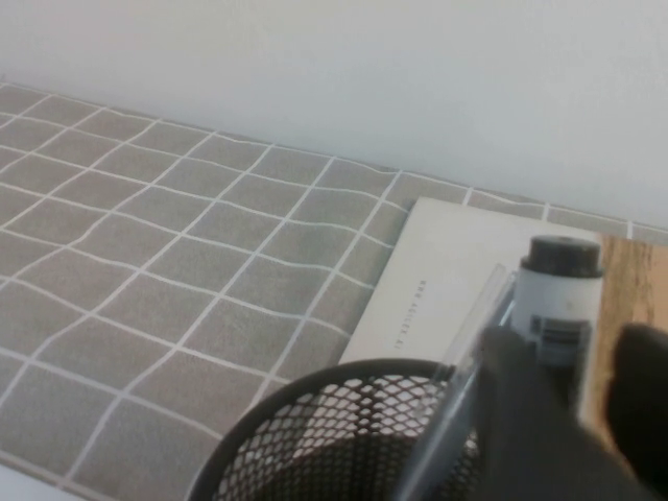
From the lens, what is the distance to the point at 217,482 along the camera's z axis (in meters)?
0.138

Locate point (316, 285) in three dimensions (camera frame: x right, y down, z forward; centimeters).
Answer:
(-0.5, 1.5, 33.6)

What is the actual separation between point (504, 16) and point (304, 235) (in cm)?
16.8

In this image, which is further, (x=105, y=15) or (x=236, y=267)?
(x=105, y=15)

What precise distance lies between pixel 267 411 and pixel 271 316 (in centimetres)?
16.8

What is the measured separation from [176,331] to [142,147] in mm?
194

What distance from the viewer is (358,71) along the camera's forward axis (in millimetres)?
413

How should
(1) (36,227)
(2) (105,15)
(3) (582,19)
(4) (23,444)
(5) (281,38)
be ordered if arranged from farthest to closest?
(2) (105,15), (5) (281,38), (1) (36,227), (3) (582,19), (4) (23,444)

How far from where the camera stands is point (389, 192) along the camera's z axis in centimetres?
41.4

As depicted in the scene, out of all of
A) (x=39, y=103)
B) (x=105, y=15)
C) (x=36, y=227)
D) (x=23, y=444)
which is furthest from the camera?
(x=39, y=103)

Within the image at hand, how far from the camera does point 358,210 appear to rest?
39.5 centimetres

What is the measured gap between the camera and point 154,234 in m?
0.368

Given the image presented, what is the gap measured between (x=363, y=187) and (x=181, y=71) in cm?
16.7

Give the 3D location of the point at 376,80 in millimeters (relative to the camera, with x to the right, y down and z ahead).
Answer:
(33, -115, 412)

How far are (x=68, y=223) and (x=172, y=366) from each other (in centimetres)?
13.9

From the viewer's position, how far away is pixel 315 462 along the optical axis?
0.554 ft

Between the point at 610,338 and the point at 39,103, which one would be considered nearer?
the point at 610,338

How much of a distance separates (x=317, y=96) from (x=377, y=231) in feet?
0.383

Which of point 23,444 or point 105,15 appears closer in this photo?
point 23,444

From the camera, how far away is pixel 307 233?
1.224 feet

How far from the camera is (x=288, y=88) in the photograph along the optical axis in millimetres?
441

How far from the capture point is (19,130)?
467 millimetres

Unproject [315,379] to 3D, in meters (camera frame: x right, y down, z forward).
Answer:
(-0.003, 0.030, 0.155)
